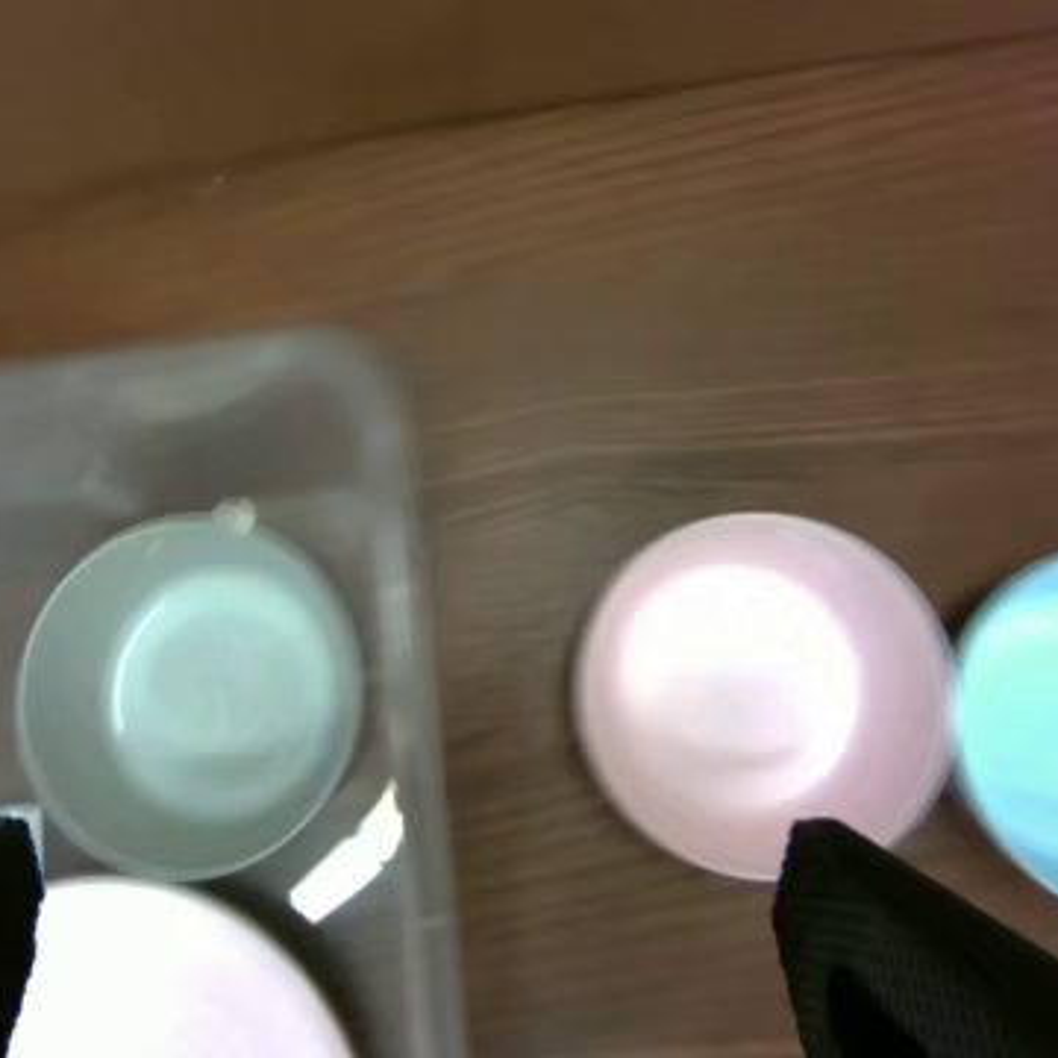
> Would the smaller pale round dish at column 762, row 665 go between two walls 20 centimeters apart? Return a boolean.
True
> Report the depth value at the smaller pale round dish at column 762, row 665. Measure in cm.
Around 35.9 centimeters.
